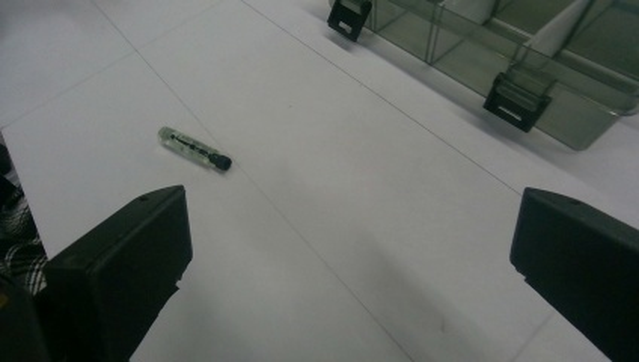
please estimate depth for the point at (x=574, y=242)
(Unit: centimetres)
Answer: The z-distance from the camera to the point at (x=574, y=242) is 7.1 cm.
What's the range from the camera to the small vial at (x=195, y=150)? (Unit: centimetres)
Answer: The small vial at (x=195, y=150) appears at a camera distance of 19.0 cm.
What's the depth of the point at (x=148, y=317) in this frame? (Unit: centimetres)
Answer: The point at (x=148, y=317) has a depth from the camera of 6.9 cm.
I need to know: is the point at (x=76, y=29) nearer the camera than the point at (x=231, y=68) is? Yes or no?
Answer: no
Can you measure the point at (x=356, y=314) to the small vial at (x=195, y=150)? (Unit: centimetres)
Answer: The distance of the point at (x=356, y=314) from the small vial at (x=195, y=150) is about 12.6 cm.
